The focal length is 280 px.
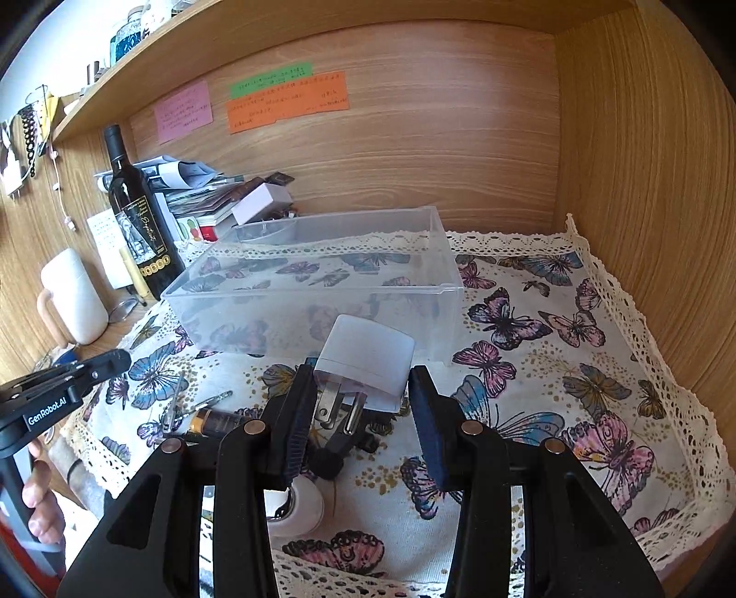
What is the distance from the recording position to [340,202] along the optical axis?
43.3 centimetres

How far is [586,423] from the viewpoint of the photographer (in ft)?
0.440

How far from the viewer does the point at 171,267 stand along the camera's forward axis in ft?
1.191

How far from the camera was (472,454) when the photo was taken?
0.222 feet

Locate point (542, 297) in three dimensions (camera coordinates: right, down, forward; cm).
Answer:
(19.1, -0.8, 25.7)

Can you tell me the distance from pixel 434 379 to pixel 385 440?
0.204 ft

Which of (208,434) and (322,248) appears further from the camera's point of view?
(322,248)

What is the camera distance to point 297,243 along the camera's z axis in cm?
38.0

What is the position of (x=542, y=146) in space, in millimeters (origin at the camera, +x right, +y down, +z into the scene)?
(268, -234, 308)

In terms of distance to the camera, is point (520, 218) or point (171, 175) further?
point (520, 218)

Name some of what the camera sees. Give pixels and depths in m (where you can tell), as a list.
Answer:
- tube (216, 421): 0.182 m
- white plug adapter (368, 359): 0.108 m
- shelf (184, 60)

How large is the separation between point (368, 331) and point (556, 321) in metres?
0.222

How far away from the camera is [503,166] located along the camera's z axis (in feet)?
1.138

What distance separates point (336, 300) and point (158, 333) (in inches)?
10.18

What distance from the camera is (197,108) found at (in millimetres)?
348

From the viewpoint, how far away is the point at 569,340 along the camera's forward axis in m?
0.208

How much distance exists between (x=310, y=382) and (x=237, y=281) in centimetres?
30.4

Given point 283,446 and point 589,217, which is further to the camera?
point 589,217
